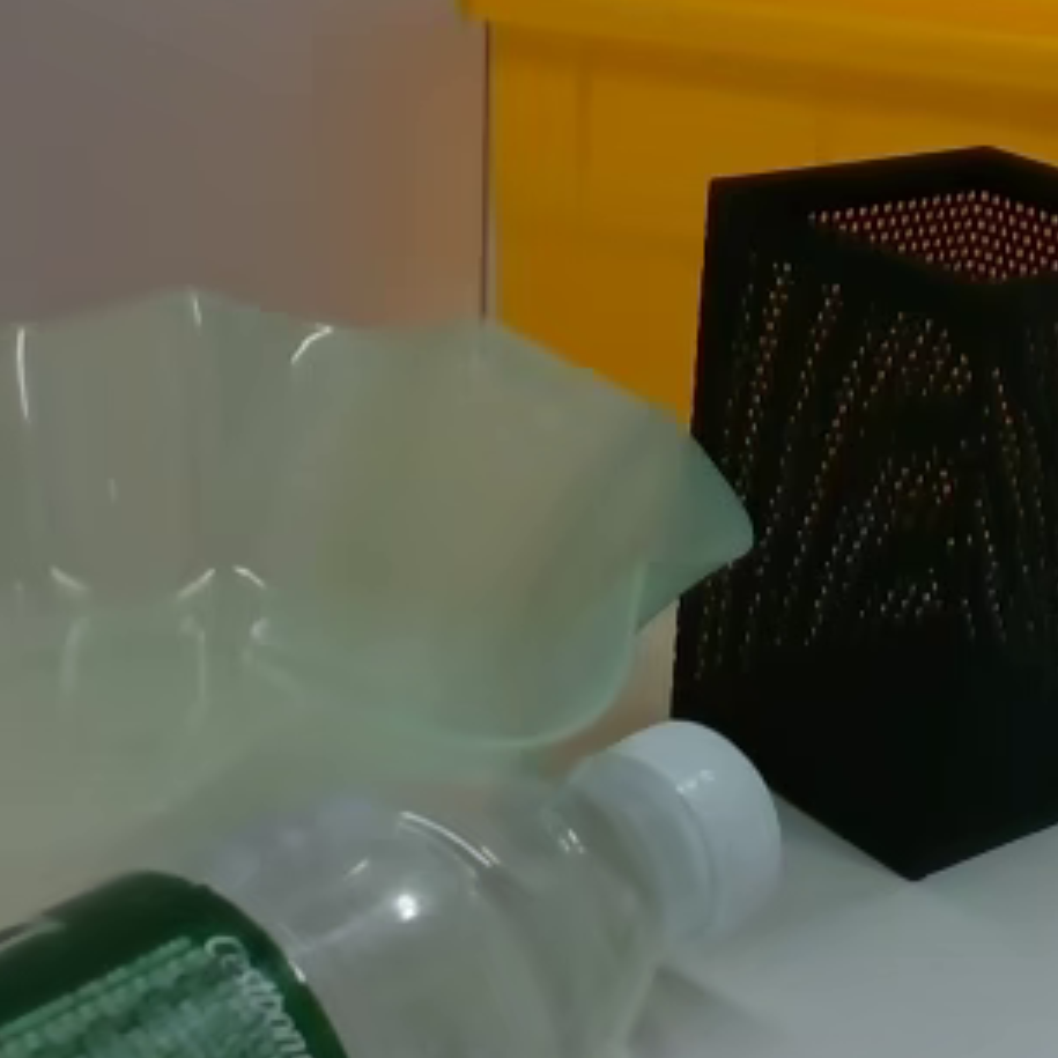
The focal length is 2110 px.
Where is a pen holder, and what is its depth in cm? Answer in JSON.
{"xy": [969, 359], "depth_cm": 33.0}
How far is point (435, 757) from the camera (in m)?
0.392
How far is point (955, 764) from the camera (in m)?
0.365
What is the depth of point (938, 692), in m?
0.357
